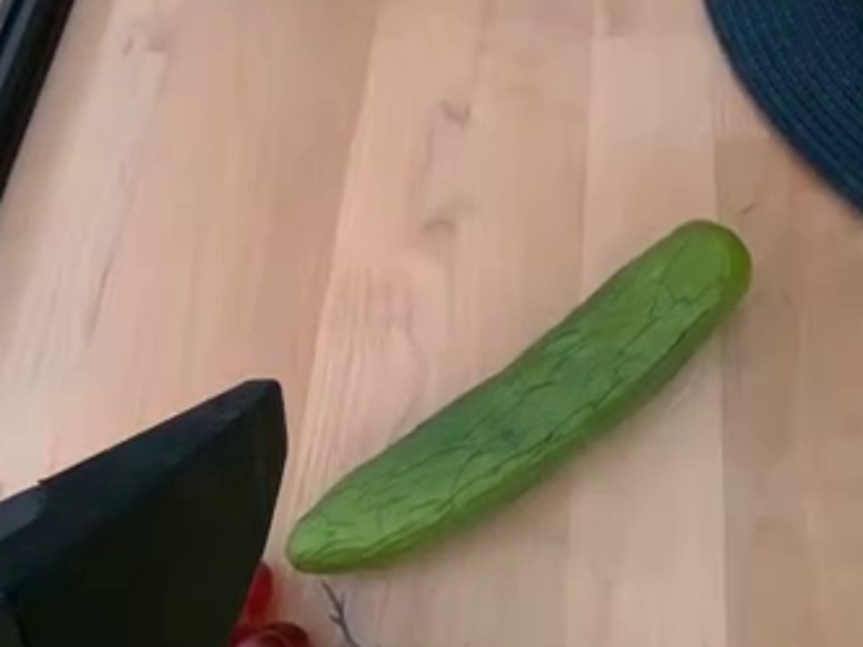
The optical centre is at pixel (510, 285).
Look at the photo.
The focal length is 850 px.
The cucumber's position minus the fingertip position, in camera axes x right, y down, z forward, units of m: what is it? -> (0.011, 0.008, 0.134)
